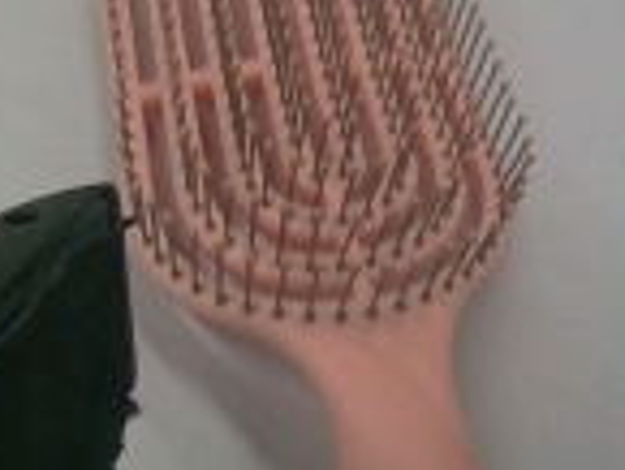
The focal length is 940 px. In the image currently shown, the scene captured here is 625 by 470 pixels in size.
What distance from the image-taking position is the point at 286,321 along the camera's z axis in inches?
6.22

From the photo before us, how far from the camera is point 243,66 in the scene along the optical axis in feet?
0.60

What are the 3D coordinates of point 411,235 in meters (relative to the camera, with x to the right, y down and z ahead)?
(0.018, 0.000, 0.168)

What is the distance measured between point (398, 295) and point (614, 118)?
0.07 m

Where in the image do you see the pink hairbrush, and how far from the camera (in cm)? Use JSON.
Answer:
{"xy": [308, 105], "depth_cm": 18.2}

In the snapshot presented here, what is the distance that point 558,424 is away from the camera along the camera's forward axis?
0.544ft

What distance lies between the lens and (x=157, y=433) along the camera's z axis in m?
0.16

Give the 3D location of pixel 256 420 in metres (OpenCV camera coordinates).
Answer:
(-0.009, 0.031, 0.163)

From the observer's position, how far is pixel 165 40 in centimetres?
18.7

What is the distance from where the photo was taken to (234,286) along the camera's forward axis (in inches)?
6.39

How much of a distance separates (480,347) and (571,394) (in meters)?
0.02

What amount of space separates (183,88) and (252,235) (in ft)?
0.11

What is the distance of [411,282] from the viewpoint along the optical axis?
0.16 m

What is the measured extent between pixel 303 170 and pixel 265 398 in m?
0.04

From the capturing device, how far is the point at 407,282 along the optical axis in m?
0.16
